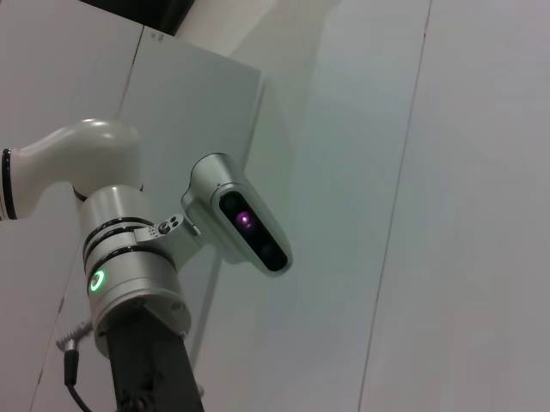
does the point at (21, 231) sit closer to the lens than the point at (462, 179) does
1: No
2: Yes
1
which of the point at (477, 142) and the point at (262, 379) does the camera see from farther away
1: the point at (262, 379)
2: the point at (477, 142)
1
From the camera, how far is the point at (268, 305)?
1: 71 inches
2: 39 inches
2
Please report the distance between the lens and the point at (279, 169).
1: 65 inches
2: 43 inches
2
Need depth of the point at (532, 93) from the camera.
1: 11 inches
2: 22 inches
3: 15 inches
2
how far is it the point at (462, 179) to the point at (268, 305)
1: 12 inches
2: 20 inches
2
